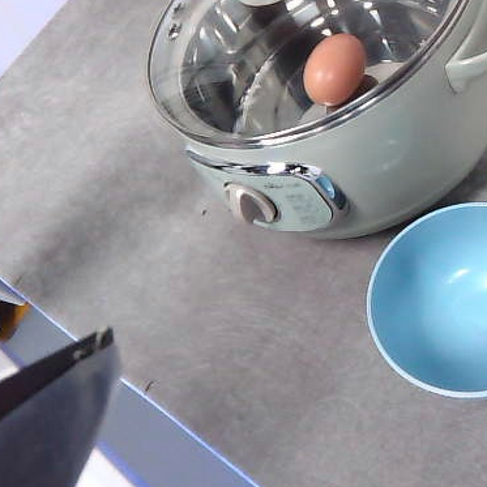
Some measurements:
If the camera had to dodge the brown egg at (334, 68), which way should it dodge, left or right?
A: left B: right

A

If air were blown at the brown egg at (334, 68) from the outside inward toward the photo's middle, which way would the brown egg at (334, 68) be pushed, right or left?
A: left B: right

A

